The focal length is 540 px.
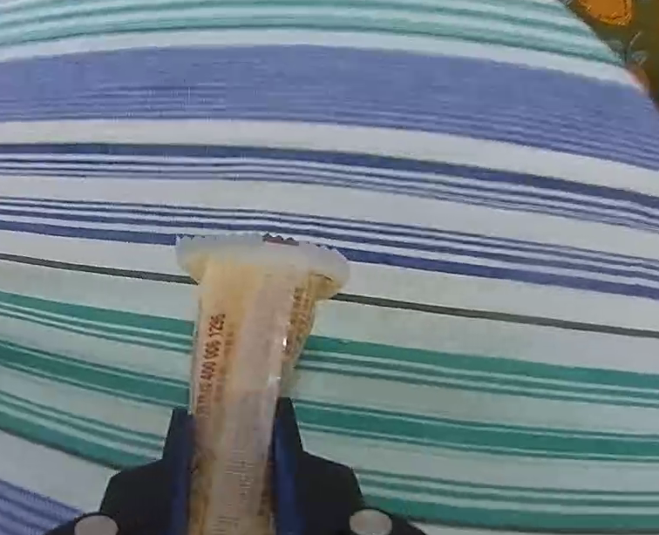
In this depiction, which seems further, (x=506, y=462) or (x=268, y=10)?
(x=268, y=10)

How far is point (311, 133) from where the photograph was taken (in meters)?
0.200

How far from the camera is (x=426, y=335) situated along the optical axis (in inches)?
6.18

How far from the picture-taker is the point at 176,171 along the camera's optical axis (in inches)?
7.57

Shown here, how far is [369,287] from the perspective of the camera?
16.6 cm

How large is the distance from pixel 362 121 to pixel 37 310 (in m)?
0.139

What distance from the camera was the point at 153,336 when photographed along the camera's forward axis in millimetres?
157

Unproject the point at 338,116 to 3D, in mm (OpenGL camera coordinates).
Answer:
(5, 59, -205)

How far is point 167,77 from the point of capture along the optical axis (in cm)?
22.3

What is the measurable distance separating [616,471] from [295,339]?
0.340 feet

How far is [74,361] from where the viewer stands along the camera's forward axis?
152 millimetres

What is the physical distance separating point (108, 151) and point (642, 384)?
0.212 m

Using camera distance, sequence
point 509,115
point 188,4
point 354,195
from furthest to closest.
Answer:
point 188,4
point 509,115
point 354,195

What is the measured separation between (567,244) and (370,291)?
7.3 cm

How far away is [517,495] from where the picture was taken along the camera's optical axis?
13.1 centimetres

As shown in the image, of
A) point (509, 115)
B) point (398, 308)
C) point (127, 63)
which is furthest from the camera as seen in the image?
point (127, 63)

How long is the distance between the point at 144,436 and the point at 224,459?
0.047m

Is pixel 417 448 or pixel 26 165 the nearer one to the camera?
pixel 417 448

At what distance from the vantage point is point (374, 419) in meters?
0.144

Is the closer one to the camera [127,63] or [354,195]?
[354,195]

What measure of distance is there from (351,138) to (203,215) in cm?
6.3

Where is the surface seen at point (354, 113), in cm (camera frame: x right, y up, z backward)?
(1.1, 6.0, -20.6)

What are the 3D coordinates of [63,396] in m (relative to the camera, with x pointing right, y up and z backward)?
(-0.080, -0.039, -0.146)
